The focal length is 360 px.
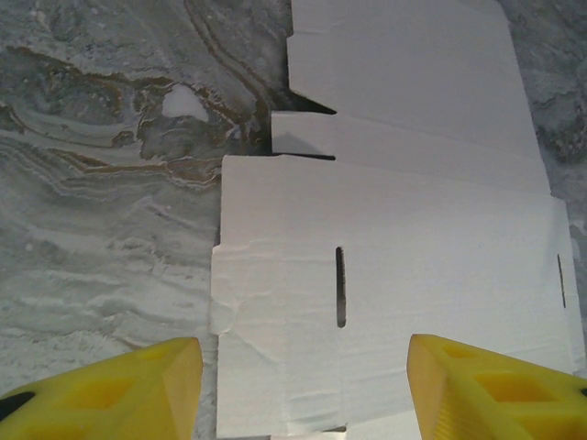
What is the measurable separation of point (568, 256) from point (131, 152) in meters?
0.32

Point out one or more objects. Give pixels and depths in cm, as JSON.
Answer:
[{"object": "narrow slit", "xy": [340, 286], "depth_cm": 18.2}]

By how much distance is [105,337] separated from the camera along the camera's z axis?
0.461ft

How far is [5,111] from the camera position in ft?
0.45

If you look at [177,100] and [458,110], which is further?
[458,110]

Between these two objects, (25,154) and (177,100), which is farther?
(177,100)

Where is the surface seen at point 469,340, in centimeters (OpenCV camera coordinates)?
(10.2, 7.2, 21.4)

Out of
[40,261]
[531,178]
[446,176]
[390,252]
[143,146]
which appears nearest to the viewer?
[40,261]

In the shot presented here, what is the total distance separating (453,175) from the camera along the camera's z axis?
230mm

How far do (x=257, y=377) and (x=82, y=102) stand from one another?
144mm

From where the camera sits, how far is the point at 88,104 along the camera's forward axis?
0.15 m

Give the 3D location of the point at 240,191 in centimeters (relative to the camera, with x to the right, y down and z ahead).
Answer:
(-2.7, -1.4, 17.2)

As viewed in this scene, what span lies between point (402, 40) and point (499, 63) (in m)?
0.12

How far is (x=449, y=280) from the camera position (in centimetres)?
21.4

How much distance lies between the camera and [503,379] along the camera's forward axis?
7.0 centimetres

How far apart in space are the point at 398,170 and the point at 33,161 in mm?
176

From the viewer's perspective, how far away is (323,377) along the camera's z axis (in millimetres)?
174

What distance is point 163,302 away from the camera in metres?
0.15
